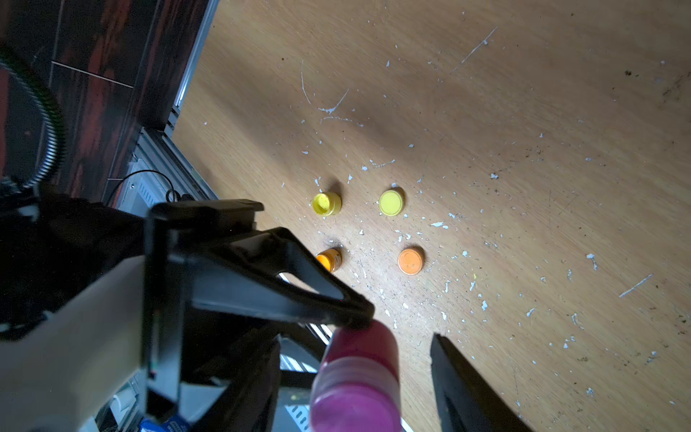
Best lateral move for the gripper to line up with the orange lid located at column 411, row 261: right.
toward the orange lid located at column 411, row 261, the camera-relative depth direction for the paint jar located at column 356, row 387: farther
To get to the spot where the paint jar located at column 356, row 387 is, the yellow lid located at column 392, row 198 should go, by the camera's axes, 5.4 centimetres to the left, 7.4 centimetres down and 23.6 centimetres back.
